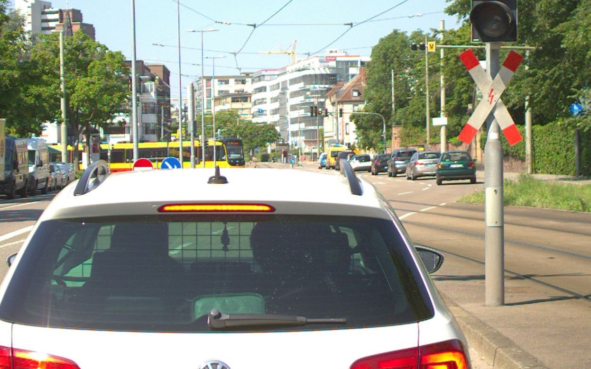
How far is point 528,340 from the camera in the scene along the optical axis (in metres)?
11.6

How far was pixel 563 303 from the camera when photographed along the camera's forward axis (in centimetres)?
1432

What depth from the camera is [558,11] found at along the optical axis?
59.3m

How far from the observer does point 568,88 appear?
197ft

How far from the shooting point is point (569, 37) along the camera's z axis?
62122 mm

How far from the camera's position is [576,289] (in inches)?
625

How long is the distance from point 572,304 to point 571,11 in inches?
1878

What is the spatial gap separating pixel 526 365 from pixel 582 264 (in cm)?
914

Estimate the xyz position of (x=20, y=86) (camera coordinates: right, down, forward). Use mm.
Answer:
(-12666, -4504, 74626)

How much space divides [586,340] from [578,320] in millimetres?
1364

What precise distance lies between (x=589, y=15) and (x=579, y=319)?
43.5 m

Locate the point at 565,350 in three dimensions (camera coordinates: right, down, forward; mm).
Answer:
(1820, 1112, 11008)

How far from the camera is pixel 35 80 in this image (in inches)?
2937

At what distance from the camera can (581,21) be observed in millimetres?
54946

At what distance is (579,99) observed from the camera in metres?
60.2

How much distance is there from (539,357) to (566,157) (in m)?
65.9

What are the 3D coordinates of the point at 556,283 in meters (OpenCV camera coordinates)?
(2.68, 1.00, 16.74)
